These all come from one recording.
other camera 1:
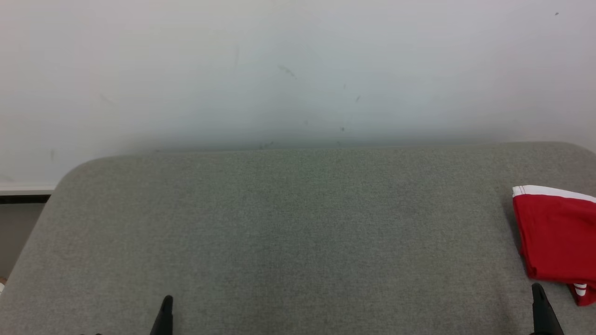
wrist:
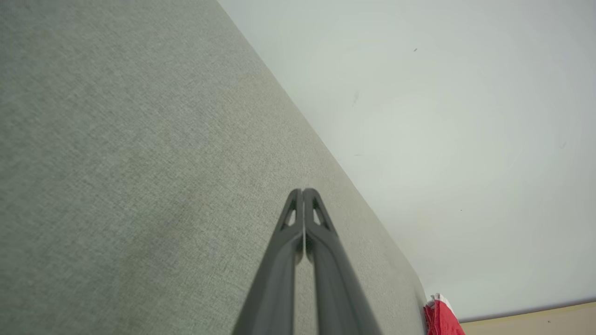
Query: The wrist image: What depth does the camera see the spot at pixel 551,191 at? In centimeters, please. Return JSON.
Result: {"value_cm": 65.4}
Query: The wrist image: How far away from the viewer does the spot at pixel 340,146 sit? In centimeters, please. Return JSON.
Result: {"value_cm": 68.4}
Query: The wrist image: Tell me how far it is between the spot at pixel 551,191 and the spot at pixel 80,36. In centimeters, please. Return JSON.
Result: {"value_cm": 106.3}
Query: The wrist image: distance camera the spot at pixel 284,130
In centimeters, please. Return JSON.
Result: {"value_cm": 27.9}
